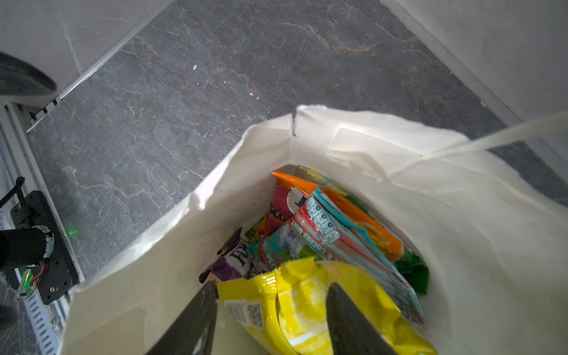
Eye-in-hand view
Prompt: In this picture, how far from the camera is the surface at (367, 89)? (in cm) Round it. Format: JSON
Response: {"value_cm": 33}

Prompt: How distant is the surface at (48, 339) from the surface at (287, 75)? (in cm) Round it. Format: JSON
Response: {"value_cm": 61}

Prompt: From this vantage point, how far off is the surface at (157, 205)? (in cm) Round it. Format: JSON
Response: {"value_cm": 36}

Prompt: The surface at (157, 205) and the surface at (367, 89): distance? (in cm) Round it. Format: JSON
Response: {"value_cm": 41}

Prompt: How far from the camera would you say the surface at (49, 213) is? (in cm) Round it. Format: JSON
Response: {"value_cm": 39}

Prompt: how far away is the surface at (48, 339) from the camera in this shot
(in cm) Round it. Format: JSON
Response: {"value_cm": 36}

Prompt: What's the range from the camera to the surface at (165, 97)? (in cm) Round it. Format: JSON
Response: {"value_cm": 39}

